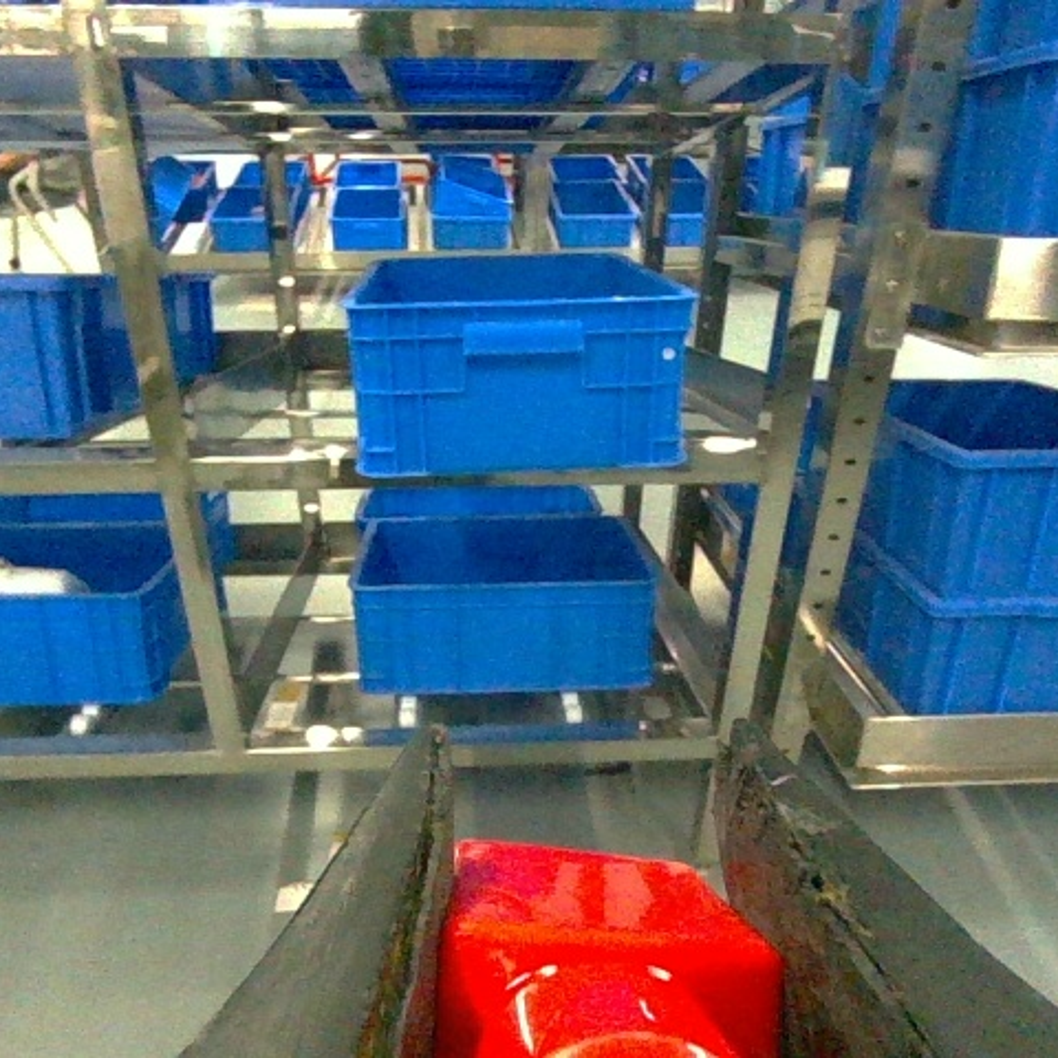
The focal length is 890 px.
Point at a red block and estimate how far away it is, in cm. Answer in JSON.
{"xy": [574, 953], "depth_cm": 7.8}
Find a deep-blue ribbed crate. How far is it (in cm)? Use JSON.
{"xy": [104, 649], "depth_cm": 118.8}
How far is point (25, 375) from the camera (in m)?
0.94
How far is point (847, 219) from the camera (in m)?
0.94
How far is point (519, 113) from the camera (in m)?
1.06
